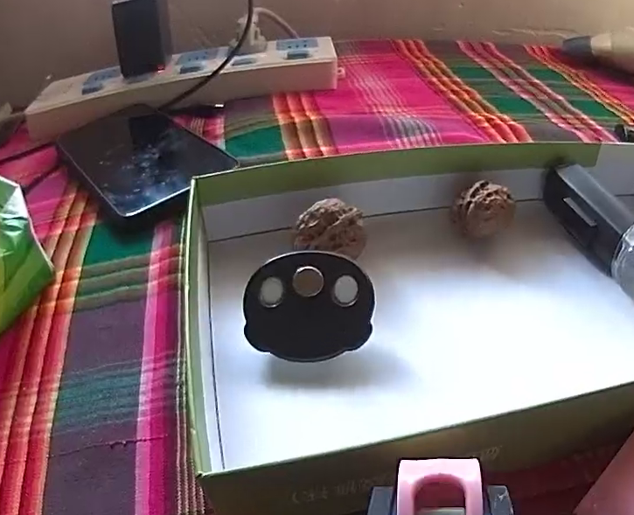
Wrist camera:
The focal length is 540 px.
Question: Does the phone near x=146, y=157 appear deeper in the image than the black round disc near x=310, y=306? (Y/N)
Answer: Y

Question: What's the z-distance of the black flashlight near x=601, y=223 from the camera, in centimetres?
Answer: 21.5

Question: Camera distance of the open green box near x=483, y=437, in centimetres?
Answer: 13.0

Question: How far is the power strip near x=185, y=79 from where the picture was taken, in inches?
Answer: 15.3

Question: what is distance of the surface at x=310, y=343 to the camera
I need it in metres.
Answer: 0.182

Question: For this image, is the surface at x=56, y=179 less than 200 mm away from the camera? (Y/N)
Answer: N

